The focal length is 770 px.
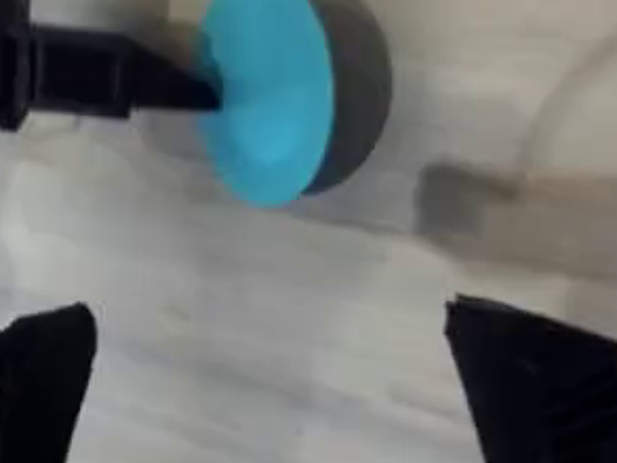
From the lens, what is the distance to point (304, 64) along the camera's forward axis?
354mm

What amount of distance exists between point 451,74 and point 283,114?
81 millimetres

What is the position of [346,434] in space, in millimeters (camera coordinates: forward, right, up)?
(430, 21, -114)

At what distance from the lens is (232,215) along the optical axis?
43.1 centimetres

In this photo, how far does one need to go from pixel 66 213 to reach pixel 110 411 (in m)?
0.134

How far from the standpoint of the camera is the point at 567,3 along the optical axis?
345mm

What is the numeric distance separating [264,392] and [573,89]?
0.233m

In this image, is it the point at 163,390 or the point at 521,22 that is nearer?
the point at 521,22

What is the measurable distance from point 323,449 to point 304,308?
0.084m

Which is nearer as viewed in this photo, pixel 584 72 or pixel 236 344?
pixel 584 72

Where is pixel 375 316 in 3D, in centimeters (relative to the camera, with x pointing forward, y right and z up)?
(40.9, 3.5, -4.5)

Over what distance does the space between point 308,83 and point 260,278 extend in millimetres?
125

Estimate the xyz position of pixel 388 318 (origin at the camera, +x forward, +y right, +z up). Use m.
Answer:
(0.406, 0.042, -0.046)

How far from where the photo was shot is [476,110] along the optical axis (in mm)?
368

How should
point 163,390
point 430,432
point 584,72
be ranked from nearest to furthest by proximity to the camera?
point 584,72 < point 430,432 < point 163,390

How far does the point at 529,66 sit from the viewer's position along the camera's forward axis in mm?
356

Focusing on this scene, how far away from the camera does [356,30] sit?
384 mm

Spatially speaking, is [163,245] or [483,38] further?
[163,245]

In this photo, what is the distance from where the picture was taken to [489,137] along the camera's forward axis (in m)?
0.368

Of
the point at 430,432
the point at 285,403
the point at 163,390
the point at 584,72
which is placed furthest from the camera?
the point at 163,390

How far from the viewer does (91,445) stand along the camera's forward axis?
0.511 meters

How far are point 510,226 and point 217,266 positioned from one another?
0.165 metres

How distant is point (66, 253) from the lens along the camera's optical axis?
0.486 metres
